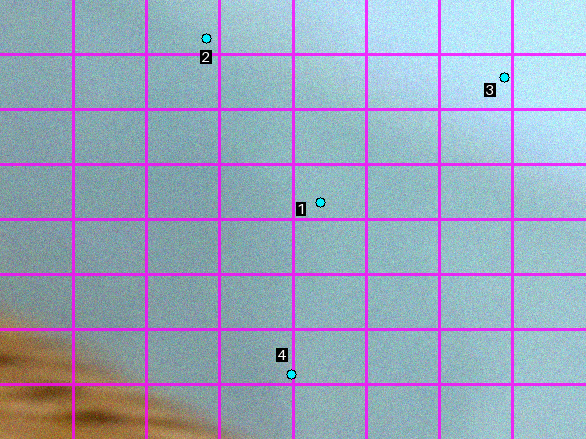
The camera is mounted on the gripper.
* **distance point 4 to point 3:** 94 mm
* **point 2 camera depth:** 346 mm
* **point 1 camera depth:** 340 mm
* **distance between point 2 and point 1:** 52 mm
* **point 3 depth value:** 348 mm
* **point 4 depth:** 333 mm
